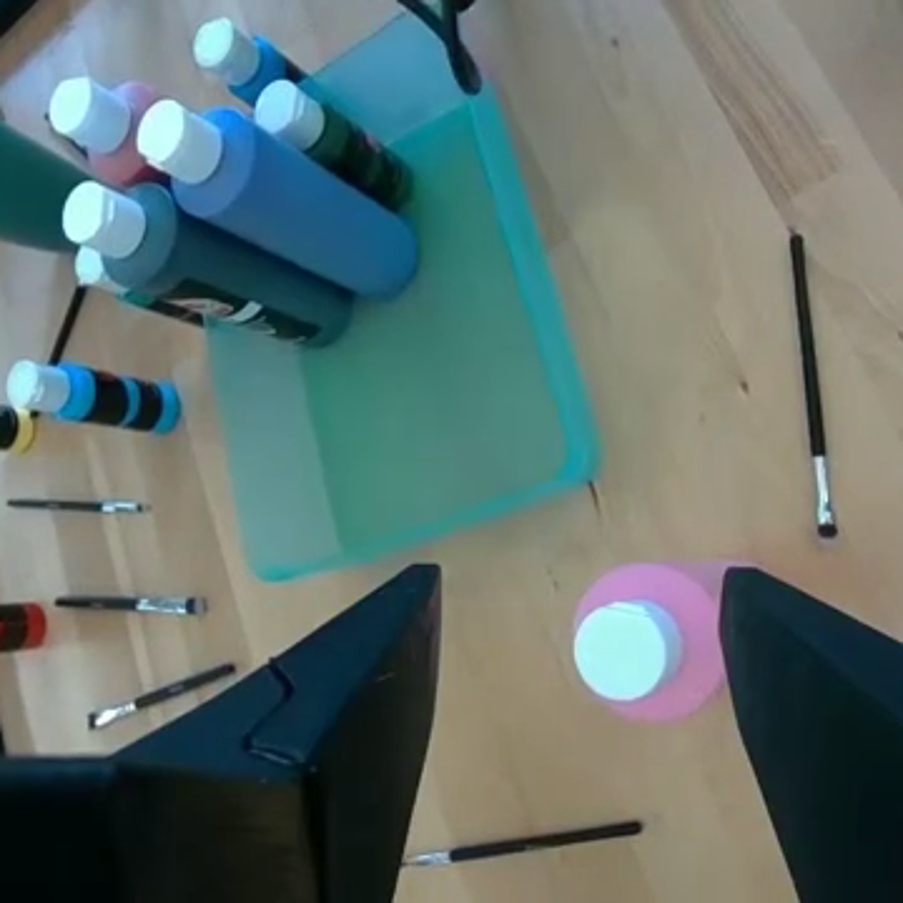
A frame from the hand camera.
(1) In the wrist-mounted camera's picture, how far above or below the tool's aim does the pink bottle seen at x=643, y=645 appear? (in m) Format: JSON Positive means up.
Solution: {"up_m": -0.071}
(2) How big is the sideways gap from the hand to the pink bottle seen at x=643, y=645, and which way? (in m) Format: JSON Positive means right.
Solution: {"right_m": 0.028}
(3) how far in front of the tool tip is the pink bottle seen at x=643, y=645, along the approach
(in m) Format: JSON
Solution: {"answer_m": 0.099}
